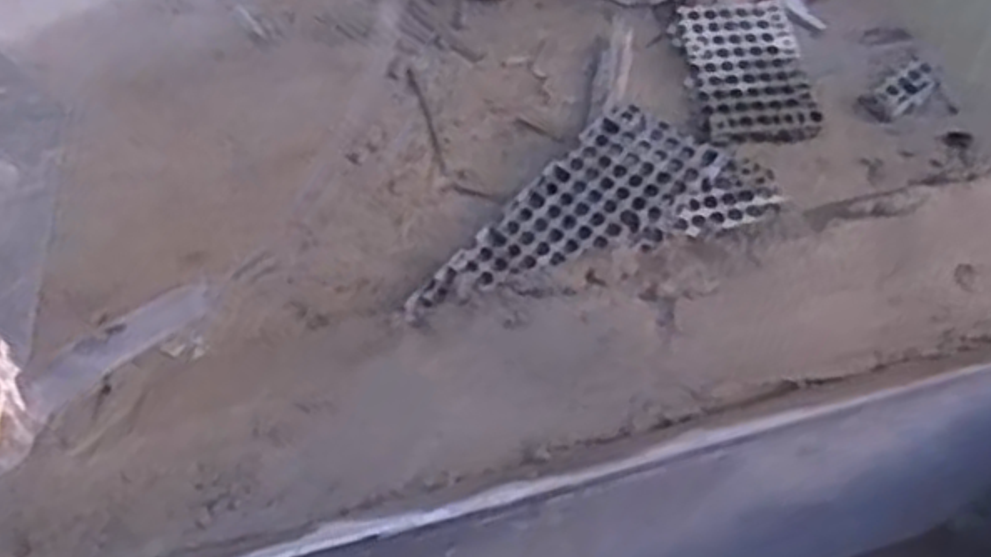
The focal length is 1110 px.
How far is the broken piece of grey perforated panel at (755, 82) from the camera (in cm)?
142.1
